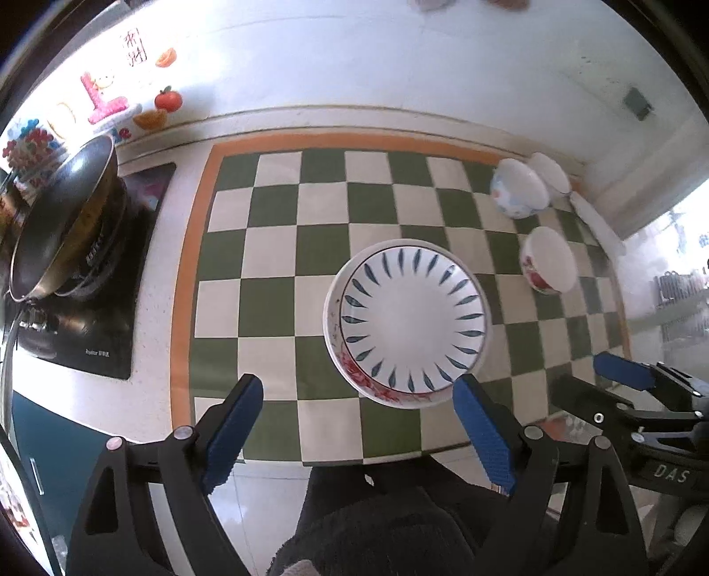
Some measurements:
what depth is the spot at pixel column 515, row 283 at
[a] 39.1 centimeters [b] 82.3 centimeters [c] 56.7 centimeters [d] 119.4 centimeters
a
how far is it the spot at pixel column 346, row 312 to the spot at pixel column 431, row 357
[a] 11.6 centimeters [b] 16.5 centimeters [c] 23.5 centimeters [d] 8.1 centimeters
a
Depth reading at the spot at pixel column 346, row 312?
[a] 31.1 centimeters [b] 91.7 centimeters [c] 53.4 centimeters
a
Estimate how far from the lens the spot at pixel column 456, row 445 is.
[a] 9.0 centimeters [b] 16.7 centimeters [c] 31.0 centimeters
c
